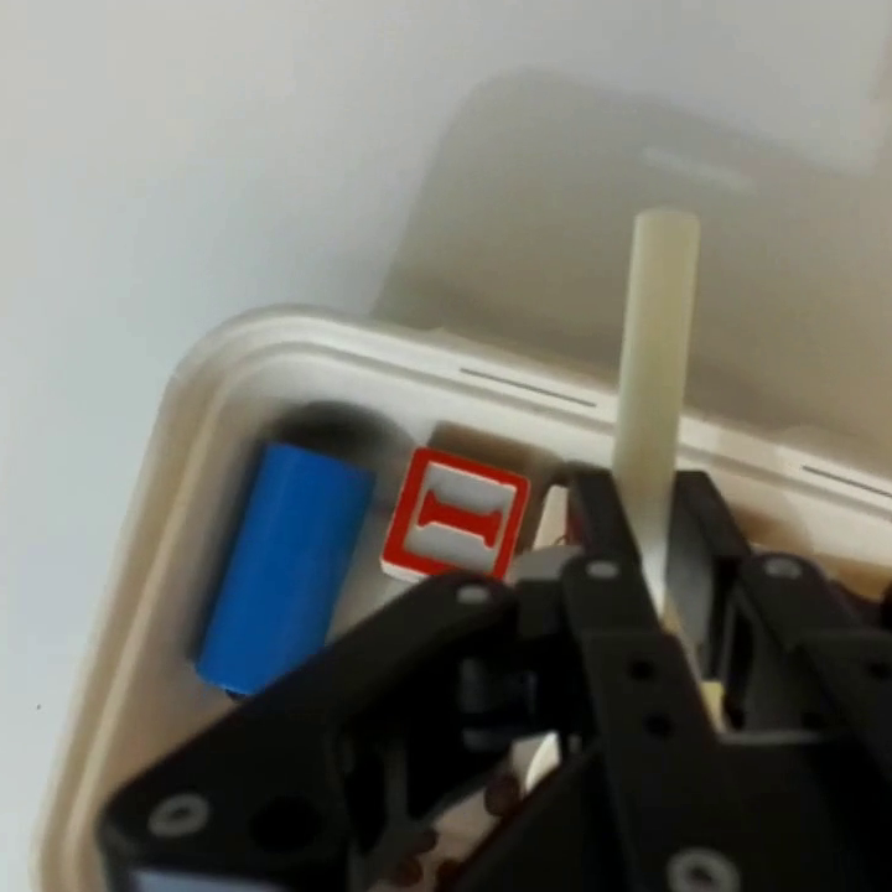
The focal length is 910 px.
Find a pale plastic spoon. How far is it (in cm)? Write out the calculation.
Location: (657, 311)
Edges: (616, 407), (680, 413)
Apparent span = √((680 − 616)² + (413 − 407)²) = 64 px
Actual span ≈ 1.2 cm
Depth = focal length × actual span / apparent span = 910 × 1.2 / 64 = 17.1 cm
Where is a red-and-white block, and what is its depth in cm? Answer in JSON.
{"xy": [455, 515], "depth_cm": 22.3}
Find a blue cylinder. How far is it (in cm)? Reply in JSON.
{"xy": [288, 564], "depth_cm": 22.0}
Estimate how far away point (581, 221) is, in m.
0.263
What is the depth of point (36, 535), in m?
0.250
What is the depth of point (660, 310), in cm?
16.1
